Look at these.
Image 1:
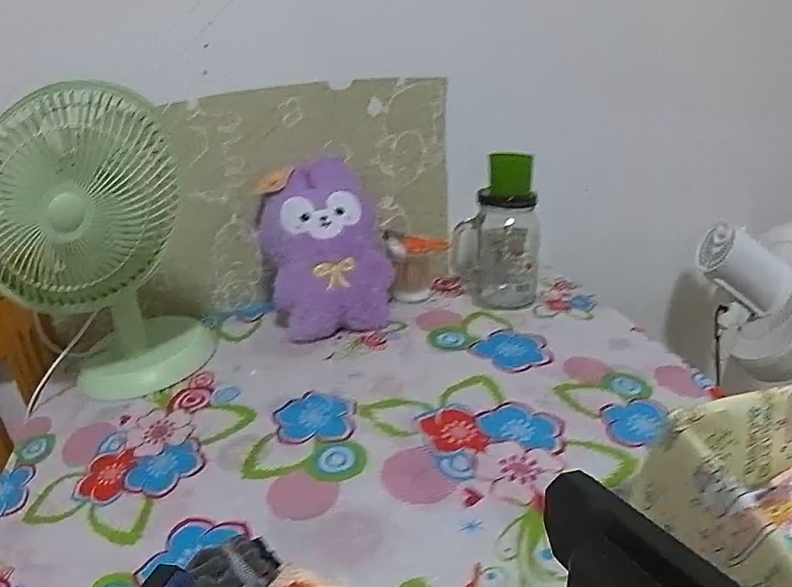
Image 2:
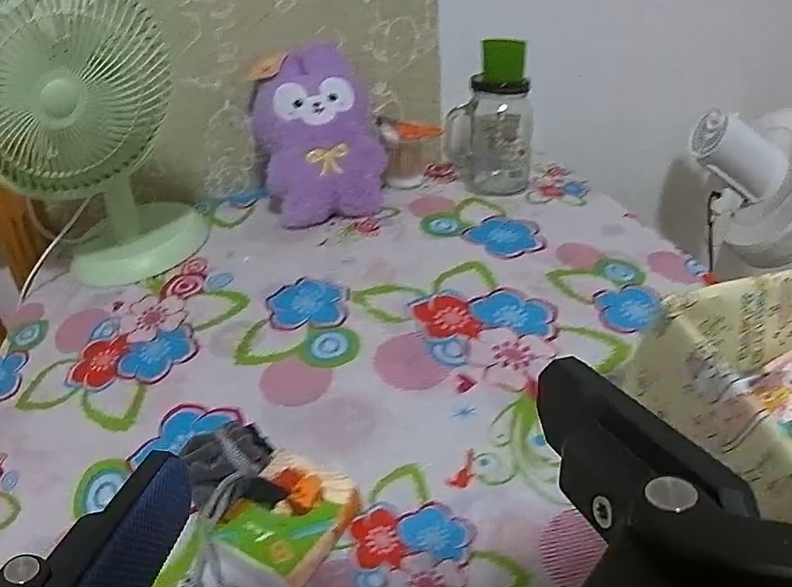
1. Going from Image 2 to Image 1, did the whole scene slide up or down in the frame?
down
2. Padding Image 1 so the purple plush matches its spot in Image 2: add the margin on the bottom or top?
bottom
